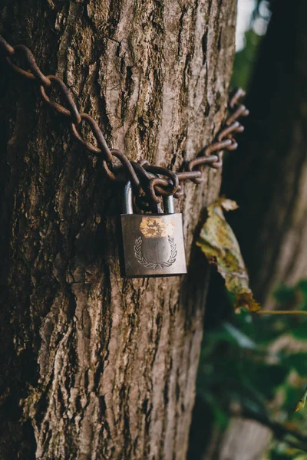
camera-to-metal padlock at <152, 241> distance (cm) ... 41.6
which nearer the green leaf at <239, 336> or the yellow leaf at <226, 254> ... yellow leaf
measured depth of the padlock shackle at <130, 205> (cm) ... 41.8
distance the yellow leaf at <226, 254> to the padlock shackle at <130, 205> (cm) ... 11.5
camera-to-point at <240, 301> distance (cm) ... 48.9
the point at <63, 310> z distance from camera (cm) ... 43.8
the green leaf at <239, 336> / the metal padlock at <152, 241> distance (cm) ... 33.6
